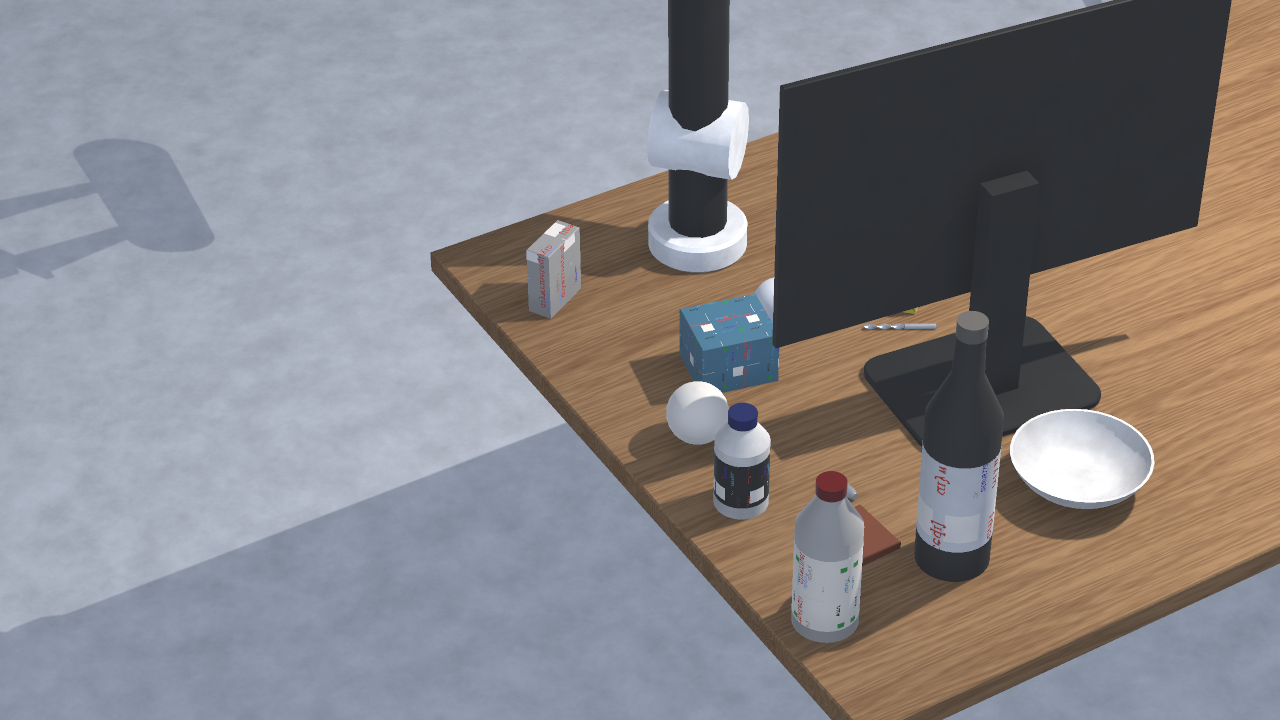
What's the depth of the bottle at (960, 463) in this frame? 2.55 meters.
Between the point at (846, 289) and the point at (870, 56), which is nearer the lens? The point at (846, 289).
Give me the depth of the point at (851, 476). 2.78 meters.
I need the actual distance from the point at (559, 297) to the bottle at (960, 463), not the on-screen one. 0.62 meters.
what is distance of the bowl at (1081, 458) to the camera 2.79 meters.
Find out if the point at (542, 719) is farther than 7.4 meters from the camera
Answer yes or no. No.
